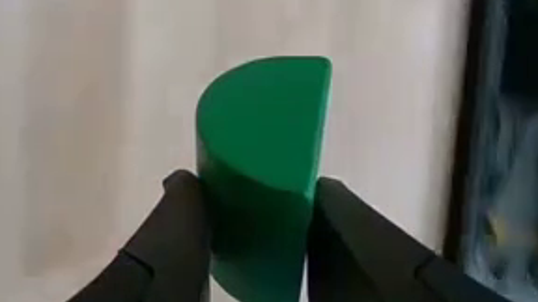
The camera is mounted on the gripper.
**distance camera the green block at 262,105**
around 11.0cm

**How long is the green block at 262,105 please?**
around 4.5cm

